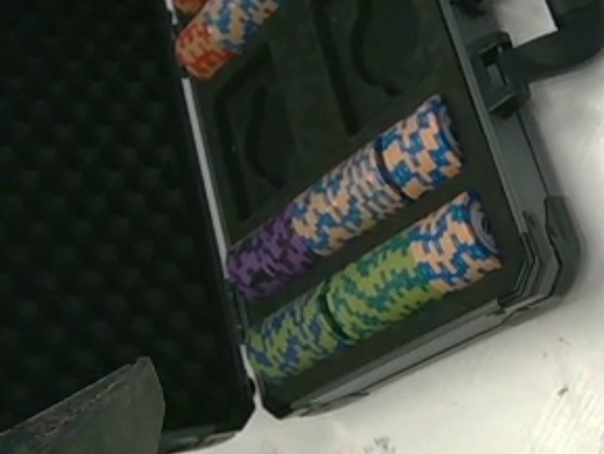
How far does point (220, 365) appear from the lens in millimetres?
501

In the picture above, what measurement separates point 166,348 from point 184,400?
34 mm

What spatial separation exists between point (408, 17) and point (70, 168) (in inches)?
8.90

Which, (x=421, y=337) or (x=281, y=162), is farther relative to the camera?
(x=281, y=162)

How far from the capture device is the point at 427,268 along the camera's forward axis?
37.7 cm

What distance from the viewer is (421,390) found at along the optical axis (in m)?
0.461

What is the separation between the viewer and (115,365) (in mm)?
480

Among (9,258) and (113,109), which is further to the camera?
(113,109)

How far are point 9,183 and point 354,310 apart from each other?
22.3 centimetres

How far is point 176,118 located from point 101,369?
0.178m

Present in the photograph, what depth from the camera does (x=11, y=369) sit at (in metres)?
0.451

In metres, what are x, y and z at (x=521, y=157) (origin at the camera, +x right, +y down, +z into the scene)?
(0.104, -0.033, 0.380)

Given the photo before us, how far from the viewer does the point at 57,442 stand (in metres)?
0.111

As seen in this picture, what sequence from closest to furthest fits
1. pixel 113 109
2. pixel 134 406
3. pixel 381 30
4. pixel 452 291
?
1. pixel 134 406
2. pixel 452 291
3. pixel 381 30
4. pixel 113 109

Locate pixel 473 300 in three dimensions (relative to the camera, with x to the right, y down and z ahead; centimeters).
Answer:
(7.9, 3.4, 37.2)

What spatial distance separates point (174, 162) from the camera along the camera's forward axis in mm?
554

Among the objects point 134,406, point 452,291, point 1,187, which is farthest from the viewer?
point 1,187

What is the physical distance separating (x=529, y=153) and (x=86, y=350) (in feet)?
0.875

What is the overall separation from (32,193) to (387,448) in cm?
25.6

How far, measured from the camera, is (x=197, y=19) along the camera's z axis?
1.764ft

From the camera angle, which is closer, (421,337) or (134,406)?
(134,406)

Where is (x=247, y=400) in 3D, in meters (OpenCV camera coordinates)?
(-0.031, 0.102, 0.486)

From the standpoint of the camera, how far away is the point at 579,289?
0.386m
